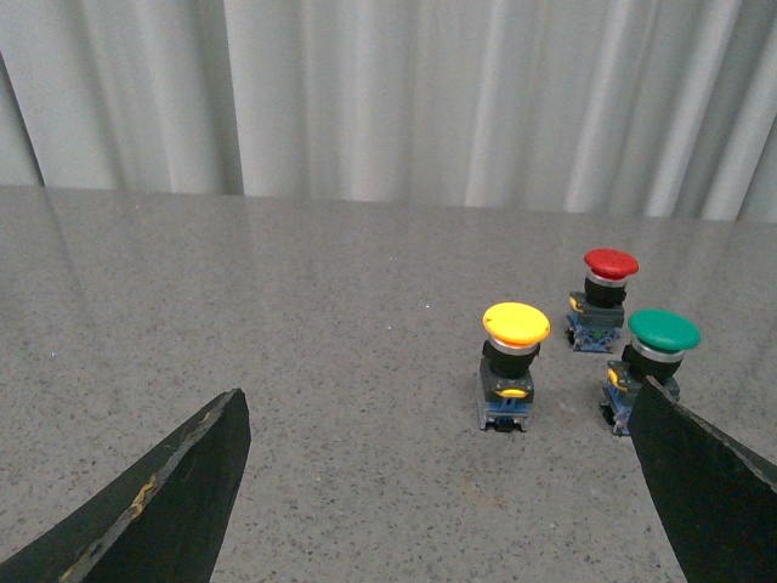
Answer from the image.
Suppose the image is rotated so its right edge becomes the top edge. Would the yellow cap at pixel (516, 324) be below or above the green-capped button at pixel (664, 330)?
Answer:
below
In the camera view, does sliding the green-capped button at pixel (664, 330) away from the yellow cap at pixel (516, 324) mean moving it right or left?
Answer:
right
Would the test x < width / 2 evaluate to true for the red-capped button at pixel (611, 264)?
Answer:
no
If the left and right halves of the photo were swapped, would the red-capped button at pixel (611, 264) end up in the left half?
Answer:
yes
